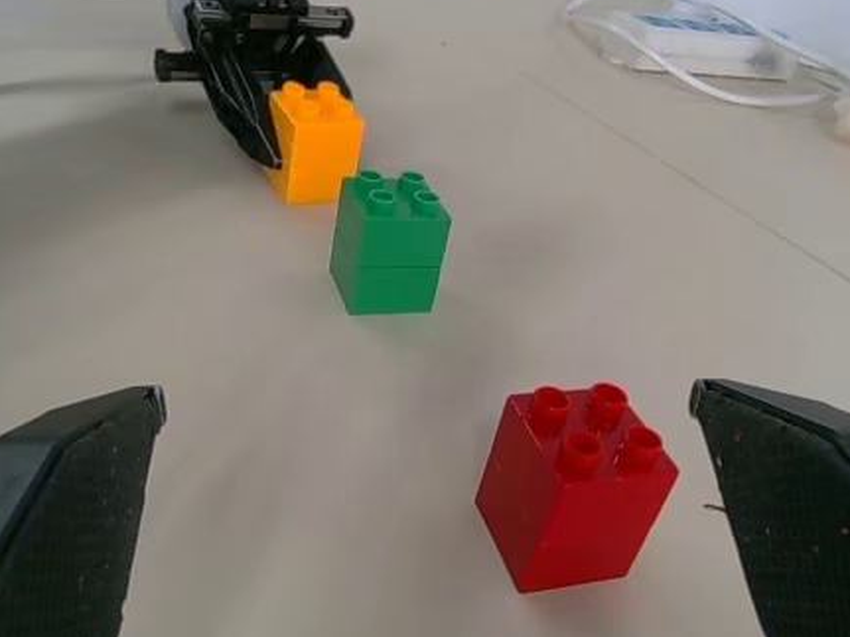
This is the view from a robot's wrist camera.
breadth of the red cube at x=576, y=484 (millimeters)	50
